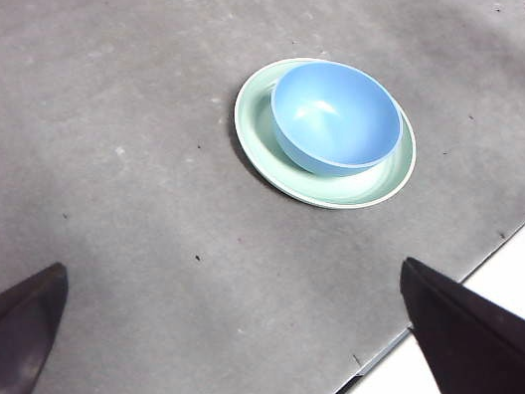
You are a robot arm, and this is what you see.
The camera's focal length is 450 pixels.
[request] The green plate at (364, 189): nearer than 0.77 m to the end effector's fingertips? Return JSON.
[reply] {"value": true}
[request] The blue bowl at (338, 119): nearer than 1 m to the end effector's fingertips? Return JSON.
[reply] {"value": true}
